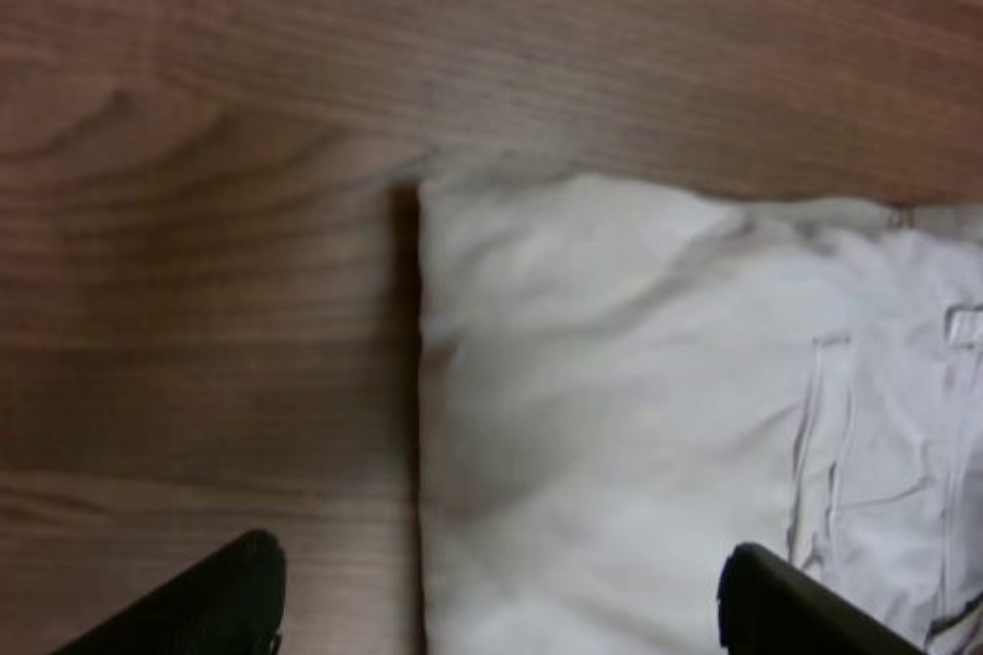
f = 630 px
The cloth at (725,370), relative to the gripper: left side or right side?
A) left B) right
B
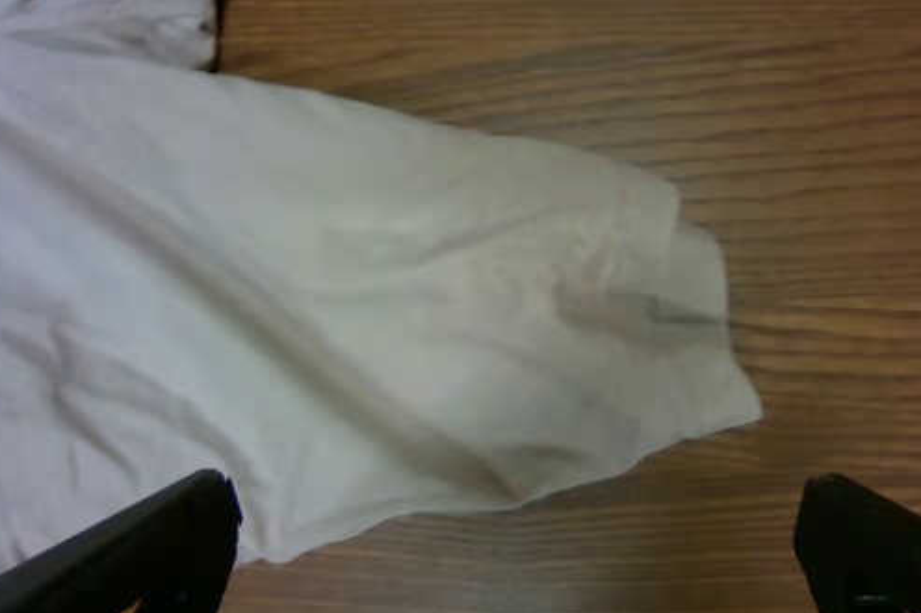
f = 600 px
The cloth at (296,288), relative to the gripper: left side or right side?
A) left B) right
A
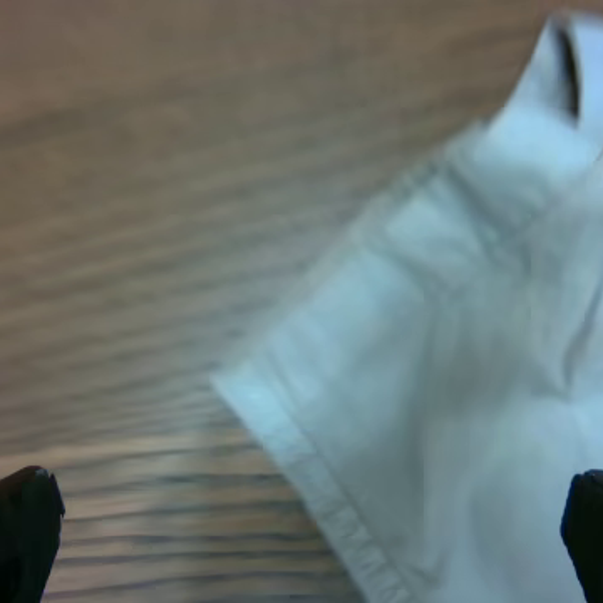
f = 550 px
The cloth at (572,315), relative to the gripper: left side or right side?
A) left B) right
B
